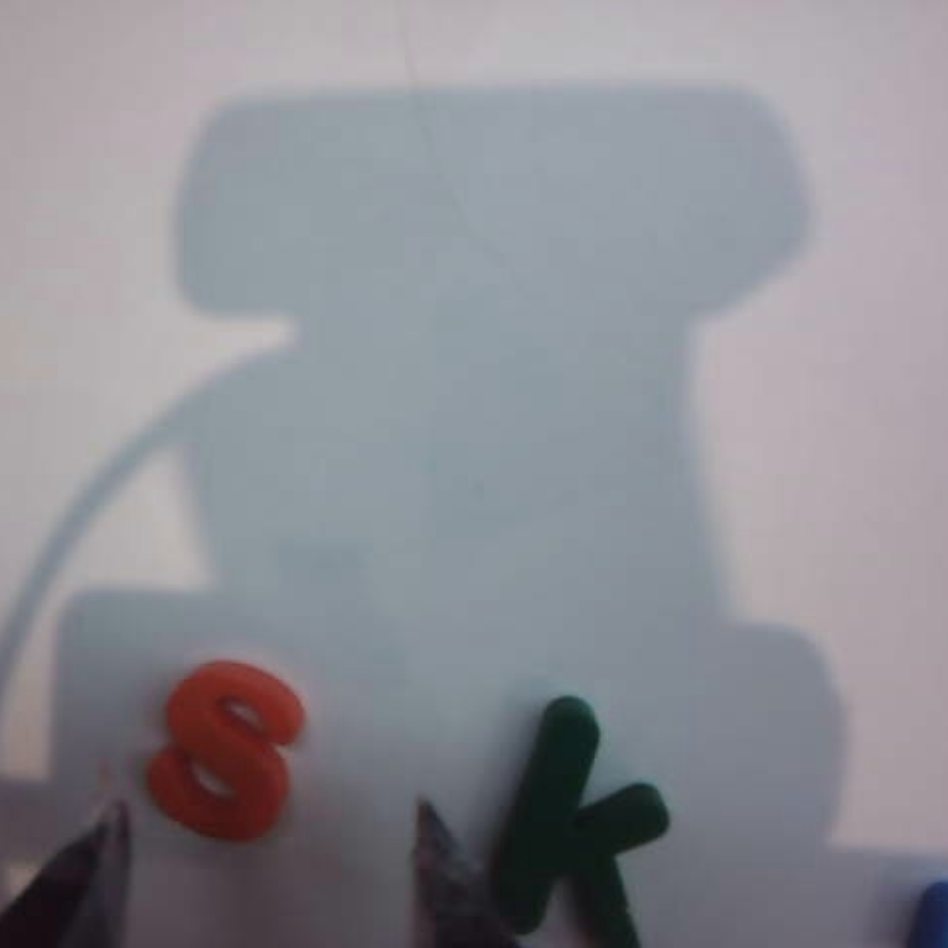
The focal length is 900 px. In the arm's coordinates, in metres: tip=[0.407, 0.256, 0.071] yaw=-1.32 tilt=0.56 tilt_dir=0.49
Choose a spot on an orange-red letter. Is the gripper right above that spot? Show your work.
Orange-red letter: pixel (216, 739)
Going straight down, the gripper lands at: (323, 736)
Gap right in the image ≈ -0.015 m
Gap up in the image ≈ 0.000 m
Image right, in the arm's axes = (cos(yaw), sin(yaw)) = (cos(-1.32), sin(-1.32)) = (0.248, -0.969)
Image up, in the arm's axes = (-sin(yaw), cos(yaw)) = (0.969, 0.248)
Move = gap right * image right + gap up * image up = -0.015 * (0.248, -0.969) + 0.000 * (0.969, 0.248) = (-0.004, 0.015) m
Goal = tip + move = (0.407, 0.256) + (-0.004, 0.015) = (0.403, 0.271) m
Distance to move = sqrt((-0.004)^2 + 0.015^2) = 0.016 m
Lined up (within 0.02 m)? 0.016 < 0.02, so yes
